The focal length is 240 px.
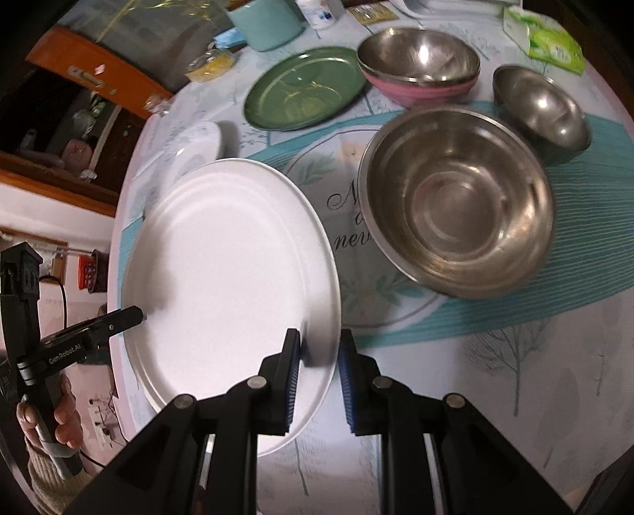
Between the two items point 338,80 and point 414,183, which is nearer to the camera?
point 414,183

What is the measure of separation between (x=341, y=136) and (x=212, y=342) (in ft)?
0.75

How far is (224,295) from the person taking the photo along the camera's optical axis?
0.17 m

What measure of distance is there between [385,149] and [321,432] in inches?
9.80

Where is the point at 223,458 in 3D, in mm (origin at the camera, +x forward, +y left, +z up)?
(44, 24, -46)

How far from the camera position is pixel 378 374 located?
0.08 metres

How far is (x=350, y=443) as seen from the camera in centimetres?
18.0

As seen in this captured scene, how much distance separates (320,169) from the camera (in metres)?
0.23

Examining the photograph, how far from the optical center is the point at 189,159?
32.3 centimetres

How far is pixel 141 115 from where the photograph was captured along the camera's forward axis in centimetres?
48.9

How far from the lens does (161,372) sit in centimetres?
17.6

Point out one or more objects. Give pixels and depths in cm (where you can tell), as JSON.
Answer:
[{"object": "large steel bowl", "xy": [459, 206], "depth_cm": 17.3}, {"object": "green tissue pack", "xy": [555, 40]}, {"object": "teal container", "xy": [265, 23]}, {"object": "pink bowl", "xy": [419, 75]}, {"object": "small steel bowl", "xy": [543, 111]}]

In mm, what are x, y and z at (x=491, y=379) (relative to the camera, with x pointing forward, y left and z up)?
(147, -141, -87)

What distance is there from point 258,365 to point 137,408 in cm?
40.9

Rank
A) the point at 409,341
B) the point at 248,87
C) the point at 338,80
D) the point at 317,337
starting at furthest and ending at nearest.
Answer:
the point at 248,87 → the point at 338,80 → the point at 409,341 → the point at 317,337

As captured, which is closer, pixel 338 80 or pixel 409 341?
pixel 409 341

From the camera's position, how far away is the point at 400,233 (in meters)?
0.17

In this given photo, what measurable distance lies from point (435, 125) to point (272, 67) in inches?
10.80
